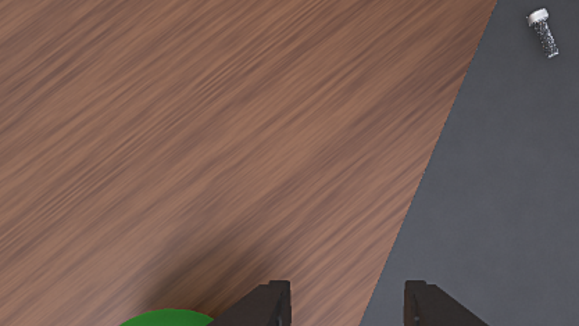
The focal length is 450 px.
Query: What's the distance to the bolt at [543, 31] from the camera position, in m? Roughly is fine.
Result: 0.21 metres.
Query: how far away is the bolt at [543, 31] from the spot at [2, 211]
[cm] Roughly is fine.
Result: Just about 27 centimetres.
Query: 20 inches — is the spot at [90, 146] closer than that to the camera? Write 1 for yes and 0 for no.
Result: 1
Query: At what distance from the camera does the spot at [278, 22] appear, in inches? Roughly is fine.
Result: Somewhere near 9 inches.
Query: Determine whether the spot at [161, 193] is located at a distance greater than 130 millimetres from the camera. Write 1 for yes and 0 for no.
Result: 1
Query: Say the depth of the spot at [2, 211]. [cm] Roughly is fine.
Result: Approximately 22 centimetres.
